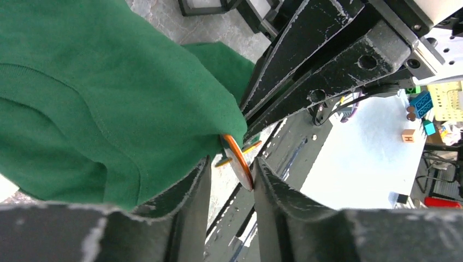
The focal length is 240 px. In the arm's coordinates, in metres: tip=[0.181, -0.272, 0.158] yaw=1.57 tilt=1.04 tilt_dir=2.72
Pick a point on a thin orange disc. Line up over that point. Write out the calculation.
Thin orange disc: at (233, 153)
Where the gripper would land: (232, 161)
Offset right in the image ~ -0.006 m
Offset up in the image ~ 0.006 m
Image right, in the arm's axes = (cos(yaw), sin(yaw)) = (cos(1.57), sin(1.57)) = (0.001, 1.000)
Image up, in the arm's axes = (-sin(yaw), cos(yaw)) = (-1.000, 0.001)
Move = offset right * image right + offset up * image up = -0.006 * (0.001, 1.000) + 0.006 * (-1.000, 0.001) = (-0.006, -0.006) m
Target = tip + move = (0.181, -0.272) + (-0.006, -0.006) = (0.175, -0.278) m
Distance to move = sqrt((-0.006)**2 + (-0.006)**2) = 0.008 m
Lined up already (within 0.02 m)? 0.008 < 0.02, so yes
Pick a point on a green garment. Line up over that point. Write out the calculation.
Green garment: at (119, 108)
Where the gripper would land: (232, 161)
Offset right in the image ~ -0.057 m
Offset up in the image ~ 0.034 m
Image right, in the arm's axes = (cos(yaw), sin(yaw)) = (cos(1.57), sin(1.57)) = (0.001, 1.000)
Image up, in the arm's axes = (-sin(yaw), cos(yaw)) = (-1.000, 0.001)
Move = offset right * image right + offset up * image up = -0.057 * (0.001, 1.000) + 0.034 * (-1.000, 0.001) = (-0.034, -0.057) m
Target = tip + move = (0.181, -0.272) + (-0.034, -0.057) = (0.147, -0.329) m
Distance to move = sqrt((-0.034)**2 + (-0.057)**2) = 0.066 m
Lined up already (within 0.02 m)? 0.066 >= 0.02, so no
